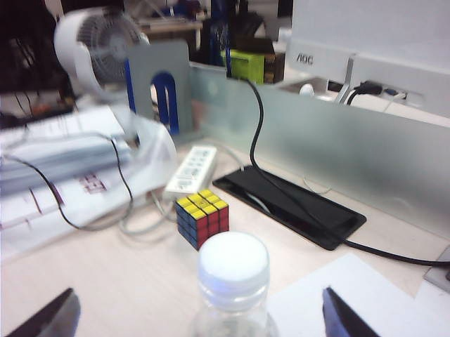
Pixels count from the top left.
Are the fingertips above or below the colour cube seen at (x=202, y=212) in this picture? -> In the picture, the fingertips are below the colour cube seen at (x=202, y=212).
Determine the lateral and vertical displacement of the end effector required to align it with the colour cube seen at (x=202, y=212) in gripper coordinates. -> The gripper should go 0.035 m left and 0.205 m down.
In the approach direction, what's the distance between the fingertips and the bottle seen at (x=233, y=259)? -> The bottle seen at (x=233, y=259): 0.058 m.
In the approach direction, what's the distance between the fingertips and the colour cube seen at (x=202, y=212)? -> The colour cube seen at (x=202, y=212): 0.284 m.
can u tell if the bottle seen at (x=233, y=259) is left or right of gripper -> It's right for the bottle seen at (x=233, y=259).
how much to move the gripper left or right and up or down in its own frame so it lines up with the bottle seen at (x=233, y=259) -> Aligning the claw with the bottle seen at (x=233, y=259) in the gripper frame takes 0.010 m right and 0.050 m down.
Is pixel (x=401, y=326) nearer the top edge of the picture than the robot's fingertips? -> No.
